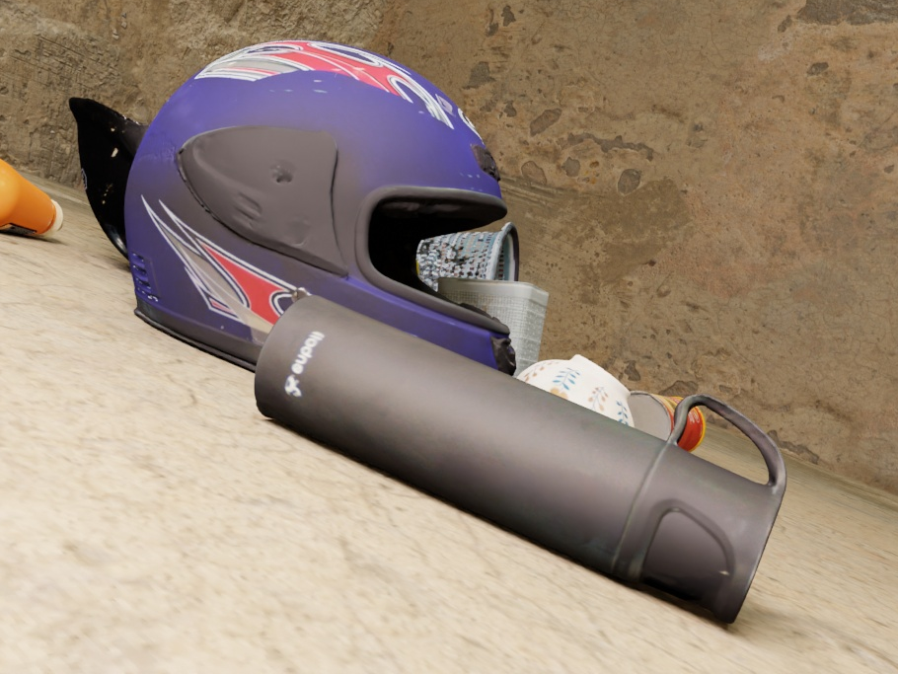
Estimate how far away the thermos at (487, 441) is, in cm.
43.0
